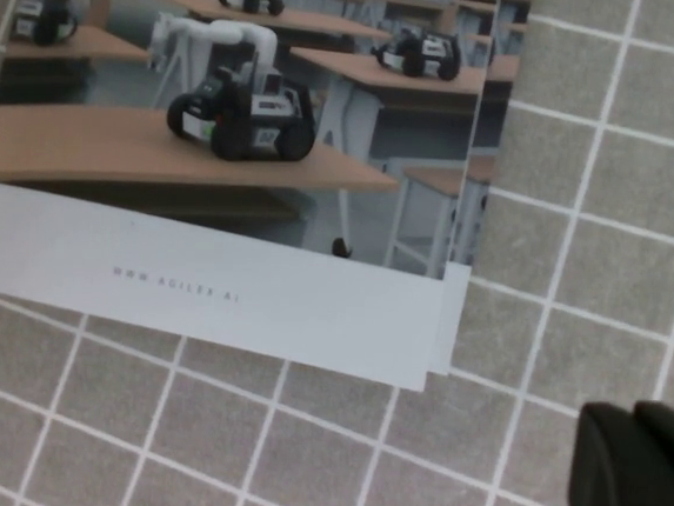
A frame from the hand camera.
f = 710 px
Along the viewing direction, how far away is point (151, 80)? Answer in a sentence.
Judging by eye, point (151, 80) is 32.1 centimeters from the camera.

Find the distance between point (217, 38) and the camera. Answer in a sentence.
From the viewpoint of this photo, point (217, 38) is 31.9 centimeters away.

Point (85, 271): more than 60 centimeters from the lens or not?
Nope.

the depth at point (249, 168)? Answer in a sentence.
The camera sees point (249, 168) at a depth of 31.1 centimeters.

What's the 3D distance point (249, 168) to point (321, 281)? Answer in a sentence.
The distance separating point (249, 168) and point (321, 281) is roughly 5.9 centimeters.

